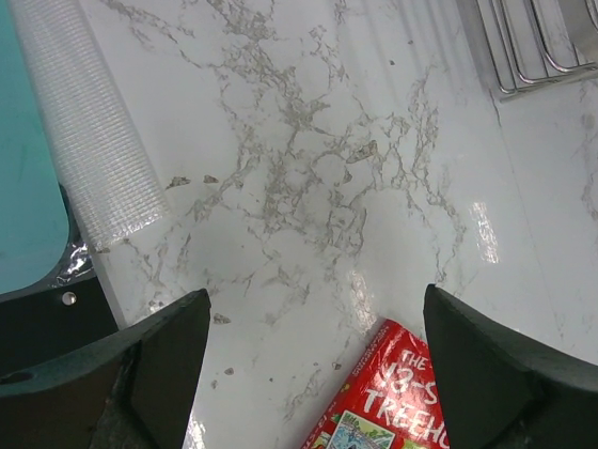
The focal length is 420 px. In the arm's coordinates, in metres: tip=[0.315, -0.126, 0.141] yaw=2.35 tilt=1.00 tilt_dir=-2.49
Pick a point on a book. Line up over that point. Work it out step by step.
Book: pixel (379, 438)
Where the gripper would land: (280, 297)
Offset right in the image ≈ 0.062 m
Offset up in the image ≈ -0.091 m
Image right, in the arm's axes = (cos(yaw), sin(yaw)) = (cos(2.35), sin(2.35)) = (-0.703, 0.711)
Image up, in the arm's axes = (-sin(yaw), cos(yaw)) = (-0.711, -0.703)
Move = offset right * image right + offset up * image up = 0.062 * (-0.703, 0.711) + (-0.091) * (-0.711, -0.703) = (0.021, 0.108) m
Goal = tip + move = (0.315, -0.126) + (0.021, 0.108) = (0.336, -0.018) m
Distance to move = sqrt(0.021^2 + 0.108^2) = 0.110 m
Lined up before the move (within 0.02 m)? 0.110 >= 0.02, so no
